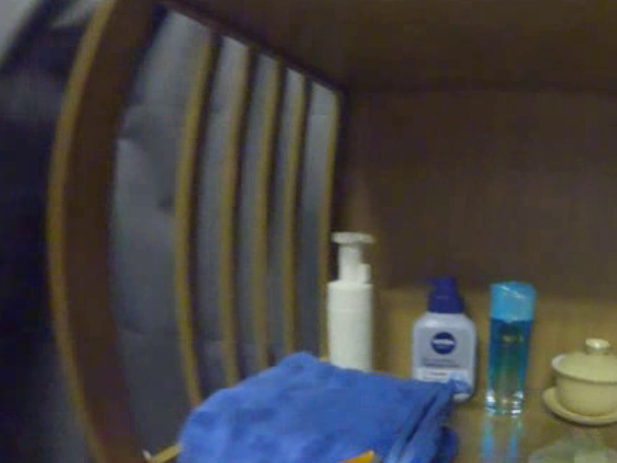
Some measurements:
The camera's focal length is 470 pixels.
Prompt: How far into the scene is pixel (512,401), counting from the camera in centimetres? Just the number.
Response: 37.0

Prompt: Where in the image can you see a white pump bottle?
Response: (351,307)

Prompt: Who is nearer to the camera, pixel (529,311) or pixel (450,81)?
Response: pixel (529,311)

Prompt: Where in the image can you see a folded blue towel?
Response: (309,428)

